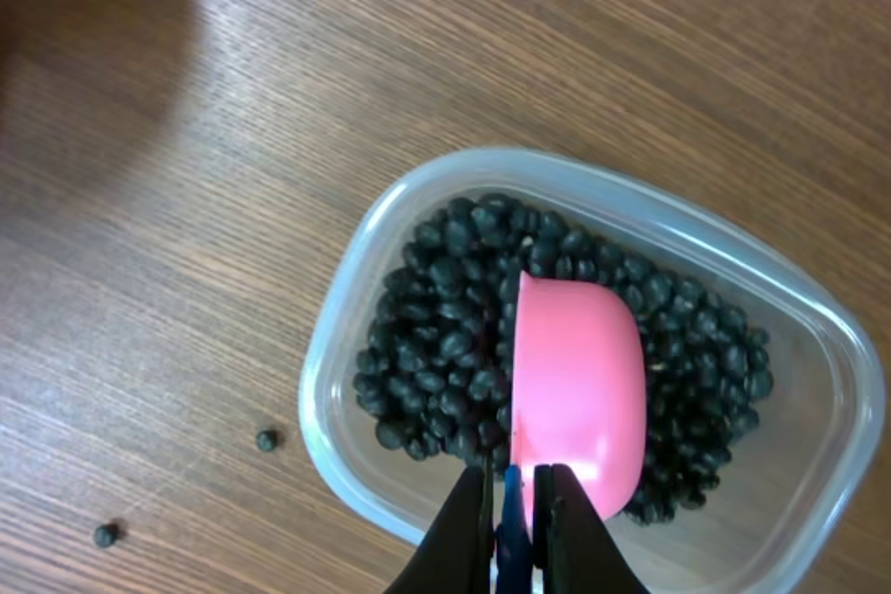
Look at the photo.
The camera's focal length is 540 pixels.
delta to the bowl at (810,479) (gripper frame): right by 9 cm, then down by 5 cm, then forward by 5 cm
